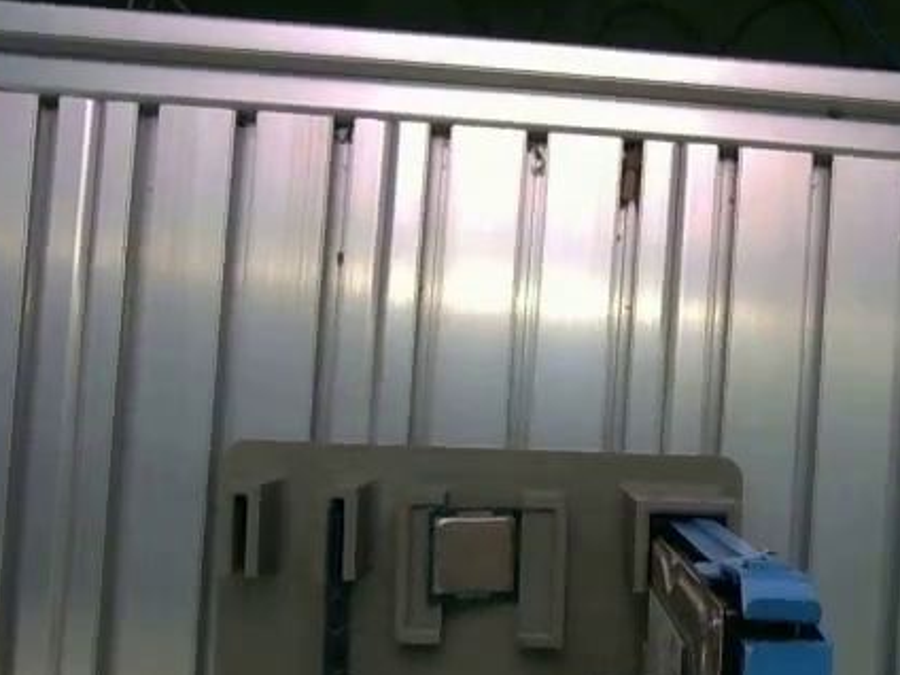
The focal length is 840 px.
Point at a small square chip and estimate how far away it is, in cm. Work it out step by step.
Location: (474, 557)
Edge pixels: (473, 512), (473, 599)
Size in the image = 599 − 512 = 87 px
Real size ≈ 3.4 cm
Depth = focal length × real size ÷ size in the image = 840 × 3.4 ÷ 87 = 32.8 cm
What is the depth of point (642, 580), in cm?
30.3
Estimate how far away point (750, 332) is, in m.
0.350
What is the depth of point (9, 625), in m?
0.335
